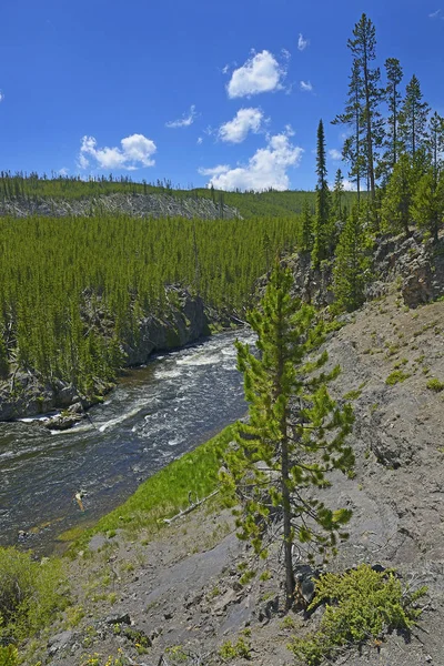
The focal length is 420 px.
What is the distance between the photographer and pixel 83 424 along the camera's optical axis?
47.0 m

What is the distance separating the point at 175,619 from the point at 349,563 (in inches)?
287

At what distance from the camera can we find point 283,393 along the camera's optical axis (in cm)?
1328

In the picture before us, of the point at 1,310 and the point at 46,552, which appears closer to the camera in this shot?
the point at 46,552

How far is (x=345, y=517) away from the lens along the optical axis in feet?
42.4

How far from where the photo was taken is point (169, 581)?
19.2 metres

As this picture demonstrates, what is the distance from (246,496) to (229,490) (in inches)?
328

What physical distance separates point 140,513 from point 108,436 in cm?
1701

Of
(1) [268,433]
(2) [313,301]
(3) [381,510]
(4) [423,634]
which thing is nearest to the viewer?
(4) [423,634]

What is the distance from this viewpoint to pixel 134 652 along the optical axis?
14.2 meters

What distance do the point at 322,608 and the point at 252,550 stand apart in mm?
6652

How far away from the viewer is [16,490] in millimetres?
32969

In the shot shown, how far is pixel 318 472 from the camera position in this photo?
13.1 m

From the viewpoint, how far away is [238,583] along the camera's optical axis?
16.1 meters

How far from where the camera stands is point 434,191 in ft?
104

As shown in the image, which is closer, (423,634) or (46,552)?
(423,634)

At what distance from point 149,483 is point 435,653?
2452 cm

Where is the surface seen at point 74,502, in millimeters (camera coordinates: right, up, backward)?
(-10714, -12331, -30719)

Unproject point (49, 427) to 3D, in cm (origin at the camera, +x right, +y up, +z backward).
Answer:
(-1897, -1043, -4634)

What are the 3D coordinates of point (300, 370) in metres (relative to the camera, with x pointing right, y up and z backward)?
(2.57, -1.22, -13.84)

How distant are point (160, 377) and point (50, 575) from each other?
1744 inches

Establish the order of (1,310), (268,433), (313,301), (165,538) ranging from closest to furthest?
(268,433) < (165,538) < (313,301) < (1,310)

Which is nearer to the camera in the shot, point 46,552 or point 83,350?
point 46,552
